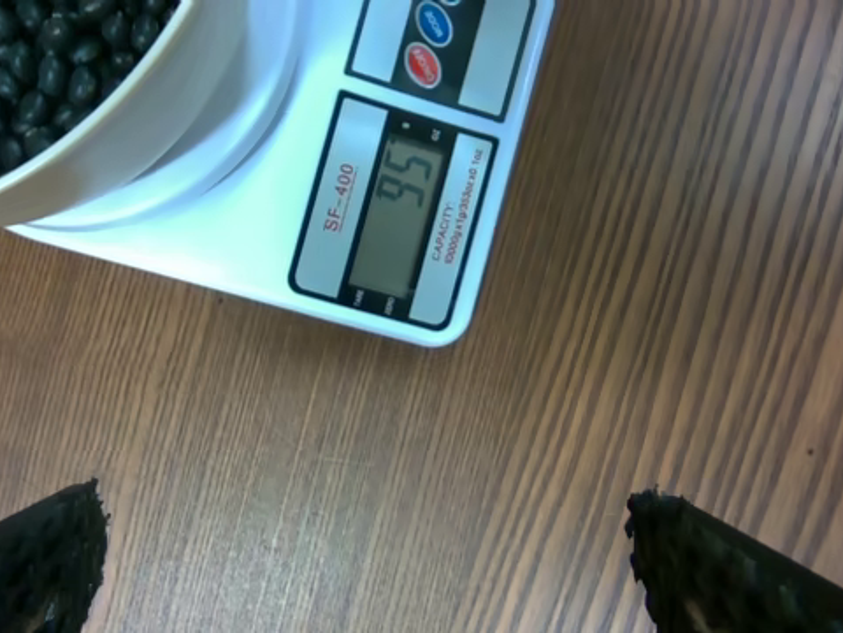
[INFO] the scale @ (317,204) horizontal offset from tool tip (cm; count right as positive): -2.1
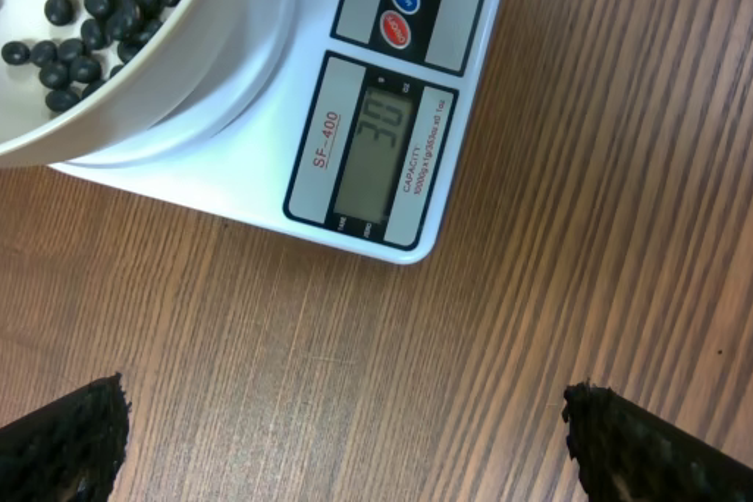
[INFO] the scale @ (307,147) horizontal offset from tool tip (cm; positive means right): -2.0
